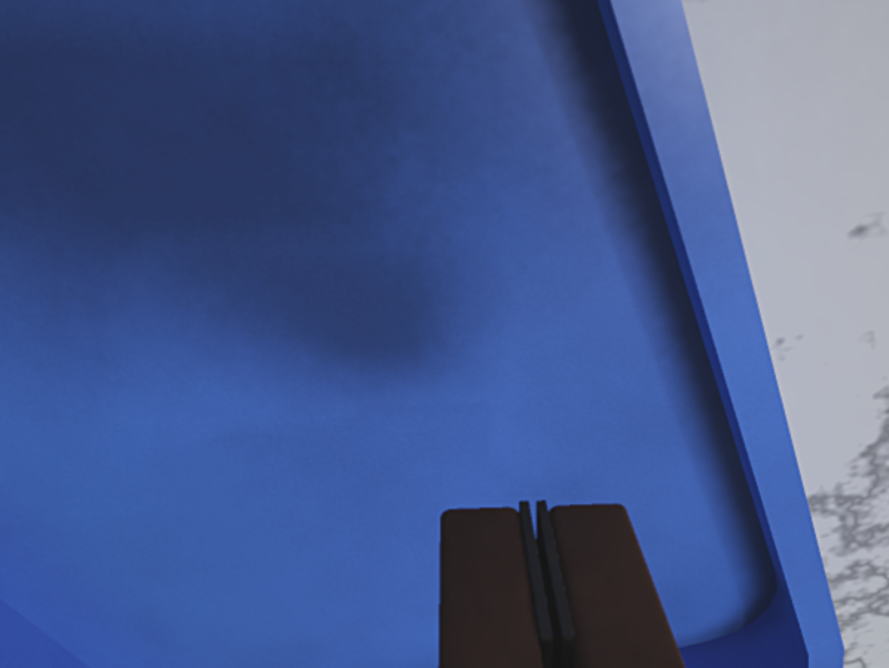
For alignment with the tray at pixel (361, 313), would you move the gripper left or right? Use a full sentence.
The tray at pixel (361, 313) is positioned to the gripper's left.
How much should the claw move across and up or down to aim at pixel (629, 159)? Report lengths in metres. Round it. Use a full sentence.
To center pixel (629, 159) on the tool axis, the gripper moves 0.02 m right and 0.05 m up.
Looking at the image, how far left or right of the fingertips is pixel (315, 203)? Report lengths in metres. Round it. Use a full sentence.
To line the gripper up with pixel (315, 203), it needs to move 0.03 m left.
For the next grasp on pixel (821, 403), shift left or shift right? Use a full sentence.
Compared with the jaws, pixel (821, 403) is off to the right.
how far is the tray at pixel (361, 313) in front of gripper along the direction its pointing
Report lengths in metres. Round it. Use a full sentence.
The tray at pixel (361, 313) lies ahead of the gripper tips, along the gripper axis, by 0.04 m.
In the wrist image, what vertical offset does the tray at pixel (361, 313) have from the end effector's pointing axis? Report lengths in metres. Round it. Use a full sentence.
To bring the jaws onto the tray at pixel (361, 313) vertically in the wrist view, the gripper should travel 0.02 m up.
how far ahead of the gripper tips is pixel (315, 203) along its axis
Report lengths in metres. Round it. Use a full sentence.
Looking down the gripper's axis, the fingertips are behind pixel (315, 203) by 0.04 m.
